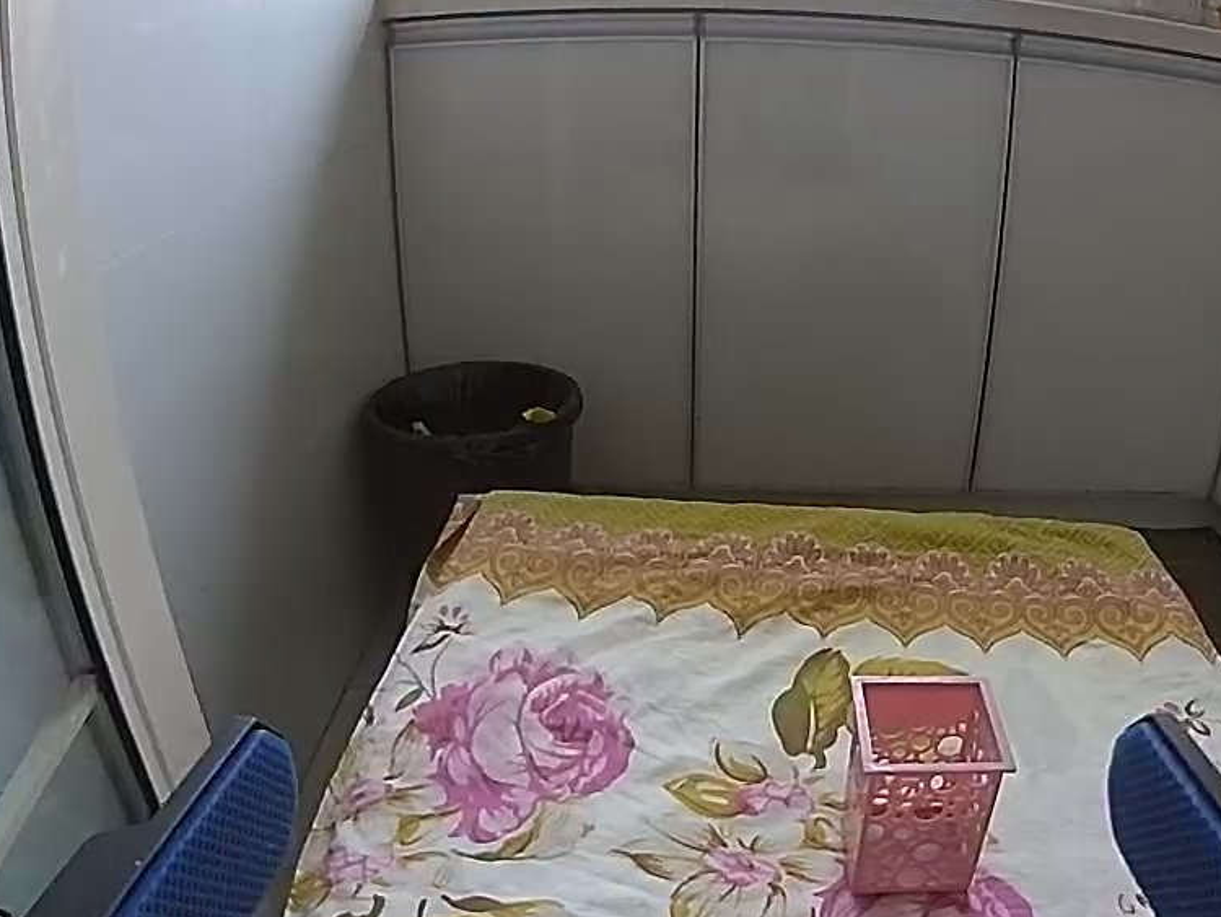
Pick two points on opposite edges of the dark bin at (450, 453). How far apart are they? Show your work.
Physical span ≈ 27.7 cm
Edges: (375, 484), (578, 389)
Span in pixels = √((578 - 375)² + (484 - 389)²) = 224 px
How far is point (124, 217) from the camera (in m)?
0.635
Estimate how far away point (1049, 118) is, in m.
1.197
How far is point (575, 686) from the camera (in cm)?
65.9
